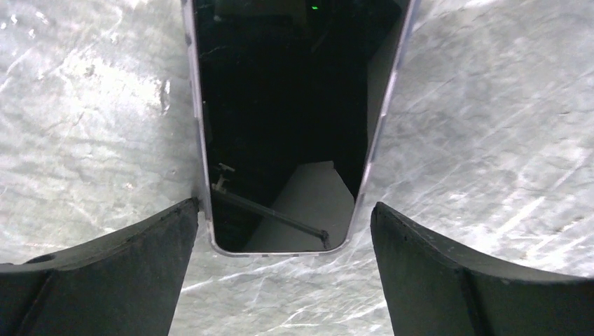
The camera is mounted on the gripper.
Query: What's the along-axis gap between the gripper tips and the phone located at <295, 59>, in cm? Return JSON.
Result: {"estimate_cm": 2.1}
